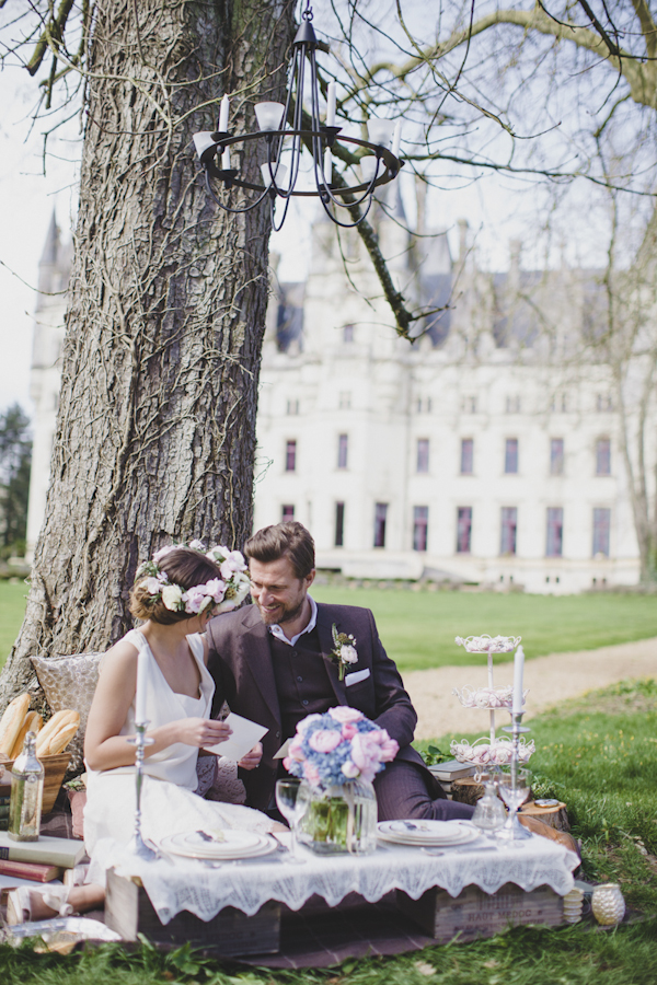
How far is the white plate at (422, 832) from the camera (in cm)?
270.5
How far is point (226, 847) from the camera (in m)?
2.430
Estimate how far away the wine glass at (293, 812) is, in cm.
251.2
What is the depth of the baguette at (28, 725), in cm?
354.7
